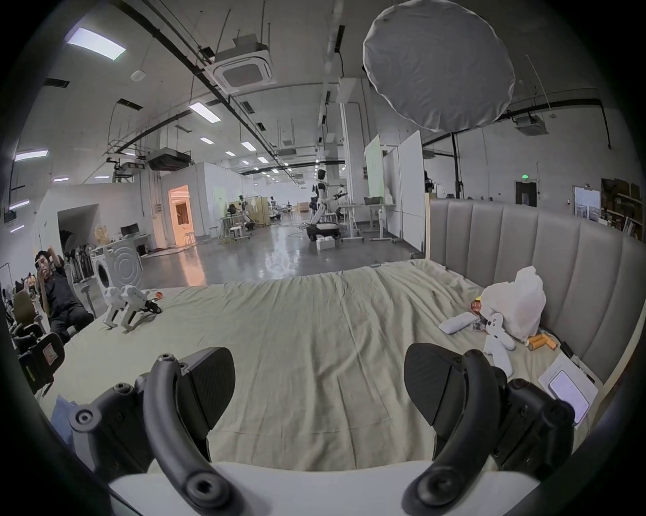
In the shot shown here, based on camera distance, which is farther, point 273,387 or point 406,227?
point 406,227

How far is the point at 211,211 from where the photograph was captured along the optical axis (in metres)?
6.034

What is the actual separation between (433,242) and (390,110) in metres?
7.012

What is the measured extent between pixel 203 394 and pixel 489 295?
0.689 meters

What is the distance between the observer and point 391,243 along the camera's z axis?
3421 millimetres

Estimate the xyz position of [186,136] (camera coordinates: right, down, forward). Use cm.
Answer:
(-493.7, -443.6, 481.8)

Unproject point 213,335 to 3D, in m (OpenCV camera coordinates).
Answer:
(-0.361, 0.254, 0.531)

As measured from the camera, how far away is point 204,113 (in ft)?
9.779

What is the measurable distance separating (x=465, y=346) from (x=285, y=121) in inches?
320.37

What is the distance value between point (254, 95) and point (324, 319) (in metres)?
7.149

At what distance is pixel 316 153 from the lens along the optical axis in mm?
6793

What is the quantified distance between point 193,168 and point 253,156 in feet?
7.975

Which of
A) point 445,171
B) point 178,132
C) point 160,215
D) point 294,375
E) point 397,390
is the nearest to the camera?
point 397,390

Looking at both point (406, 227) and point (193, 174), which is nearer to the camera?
point (406, 227)

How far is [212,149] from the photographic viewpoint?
234.25 inches

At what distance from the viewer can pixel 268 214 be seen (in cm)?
675.5

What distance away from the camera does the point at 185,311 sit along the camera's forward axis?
680mm

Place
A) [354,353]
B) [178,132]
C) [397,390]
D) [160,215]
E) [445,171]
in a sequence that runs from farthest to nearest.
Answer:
[445,171] > [160,215] > [178,132] > [354,353] > [397,390]

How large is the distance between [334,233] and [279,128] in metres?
5.630

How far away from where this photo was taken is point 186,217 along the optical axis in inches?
233.48

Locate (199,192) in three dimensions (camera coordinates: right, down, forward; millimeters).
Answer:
(-4465, -2377, 5709)

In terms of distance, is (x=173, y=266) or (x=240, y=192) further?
(x=240, y=192)

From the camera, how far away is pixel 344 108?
4.763 m
